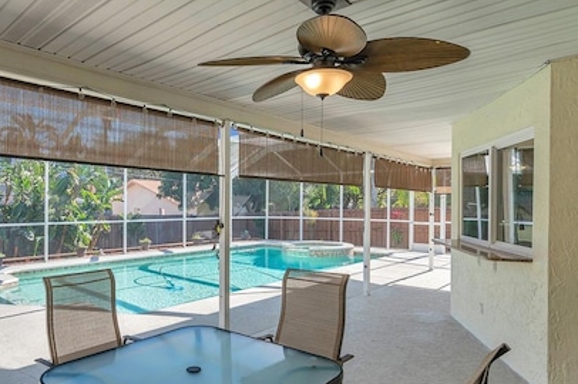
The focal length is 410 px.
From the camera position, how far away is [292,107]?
14.7ft

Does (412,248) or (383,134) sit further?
(412,248)

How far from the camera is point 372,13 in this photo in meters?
2.39

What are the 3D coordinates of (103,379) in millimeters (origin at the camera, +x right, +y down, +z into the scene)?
(-888, 897, 1807)

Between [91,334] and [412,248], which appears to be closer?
[91,334]

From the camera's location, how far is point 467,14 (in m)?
2.49

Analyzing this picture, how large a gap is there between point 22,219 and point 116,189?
8.58 ft

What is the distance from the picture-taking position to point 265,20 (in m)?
2.39

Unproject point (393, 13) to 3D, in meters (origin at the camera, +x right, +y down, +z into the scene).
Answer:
(0.56, -0.99, 2.41)

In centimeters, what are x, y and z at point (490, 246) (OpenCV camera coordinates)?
(200, 57, 453)

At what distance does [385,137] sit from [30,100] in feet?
17.2

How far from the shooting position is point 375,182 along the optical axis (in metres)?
8.00

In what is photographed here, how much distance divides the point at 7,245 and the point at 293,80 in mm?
10352

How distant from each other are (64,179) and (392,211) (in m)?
9.93

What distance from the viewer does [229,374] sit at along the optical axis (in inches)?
77.3

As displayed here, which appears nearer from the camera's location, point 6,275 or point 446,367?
point 446,367

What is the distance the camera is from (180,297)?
7.21 m

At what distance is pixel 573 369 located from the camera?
3.35 meters

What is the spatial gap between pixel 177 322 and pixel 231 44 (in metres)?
3.52

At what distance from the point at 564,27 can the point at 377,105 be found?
6.27 feet

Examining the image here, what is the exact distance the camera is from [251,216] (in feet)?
48.0

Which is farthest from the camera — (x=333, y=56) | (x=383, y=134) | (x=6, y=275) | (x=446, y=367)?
(x=6, y=275)

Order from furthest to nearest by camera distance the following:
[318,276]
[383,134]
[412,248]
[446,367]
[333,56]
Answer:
[412,248]
[383,134]
[446,367]
[318,276]
[333,56]
